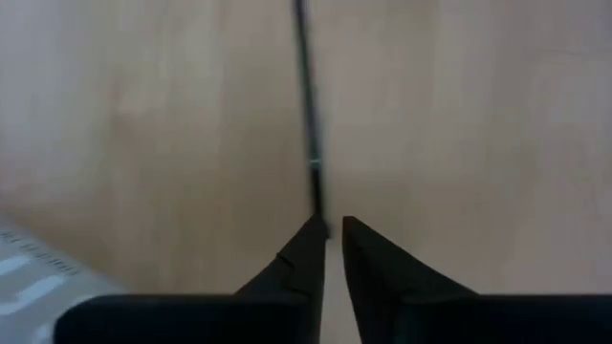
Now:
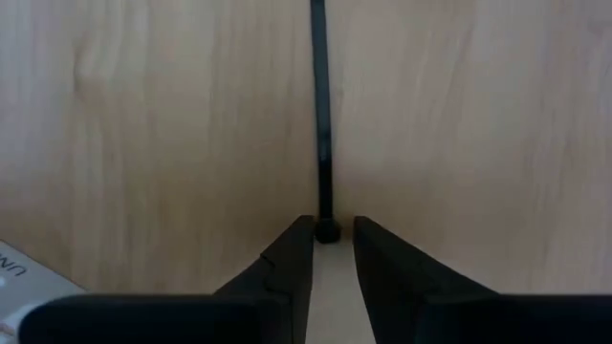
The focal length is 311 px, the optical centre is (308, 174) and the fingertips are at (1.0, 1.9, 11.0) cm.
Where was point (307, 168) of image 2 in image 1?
[302, 177]
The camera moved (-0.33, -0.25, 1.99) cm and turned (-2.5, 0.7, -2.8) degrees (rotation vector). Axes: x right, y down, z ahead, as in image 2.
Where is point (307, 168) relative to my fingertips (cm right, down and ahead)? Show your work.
Match in image 1: (302, 177)
Lens distortion: small
Without the rotation = (302, 177) rotated by (2.5, -0.7, 2.8) degrees = (298, 163)
Shift in x = 298 - 307 = -9 px, too small to triangulate
Depth ≈ 9.9 cm
Right of the camera = (x - centre x) * depth / focal length = (307 - 308) * 9.9 / 311 = 0.0 cm
Down from the camera = (y - centre y) * depth / focal length = (168 - 174) * 9.9 / 311 = -0.2 cm
From the fingertips = (right, down, depth) - fingertips = (0.0, -0.2, 9.9) - (1.0, 1.9, 11.0) = (-1.0, -2.1, -1.1) cm
Would the fingertips close on that exact spot? no
